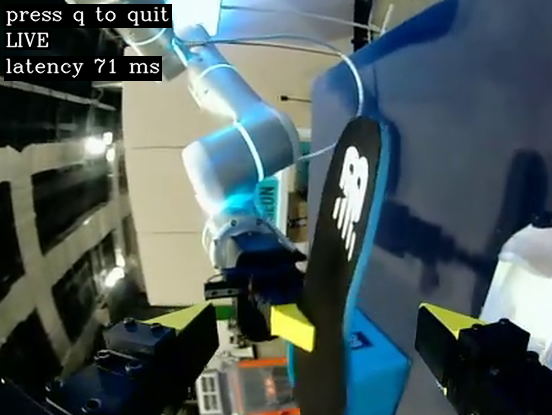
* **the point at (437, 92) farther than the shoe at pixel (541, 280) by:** 22.9 centimetres.
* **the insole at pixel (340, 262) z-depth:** 15.3 centimetres.
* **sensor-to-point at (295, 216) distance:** 188.7 centimetres.
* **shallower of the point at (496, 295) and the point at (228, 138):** The point at (496, 295).
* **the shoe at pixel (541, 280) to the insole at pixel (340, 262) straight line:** 16.8 centimetres.
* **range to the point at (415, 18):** 38.8 centimetres.
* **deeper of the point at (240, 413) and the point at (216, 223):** The point at (240, 413).
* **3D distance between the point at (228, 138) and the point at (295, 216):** 150.8 centimetres.
